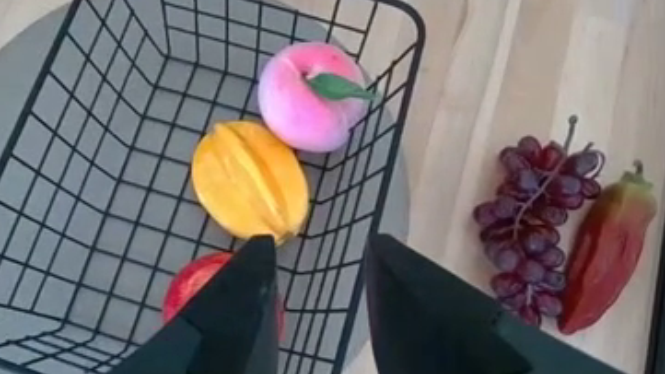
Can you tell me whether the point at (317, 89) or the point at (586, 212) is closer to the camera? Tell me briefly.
That would be the point at (317, 89).
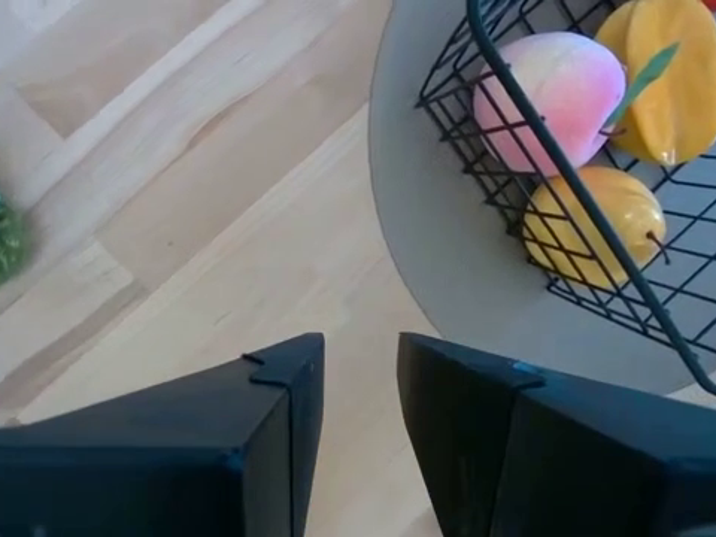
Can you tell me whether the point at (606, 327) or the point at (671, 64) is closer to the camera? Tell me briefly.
That would be the point at (671, 64).
